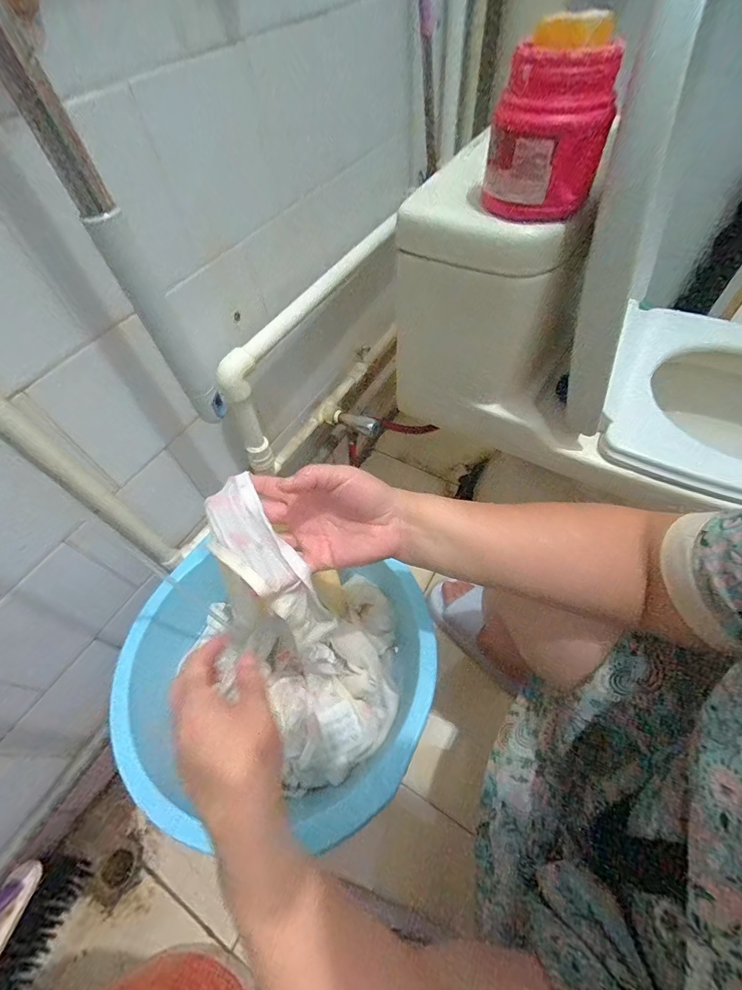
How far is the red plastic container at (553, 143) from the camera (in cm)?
34.7
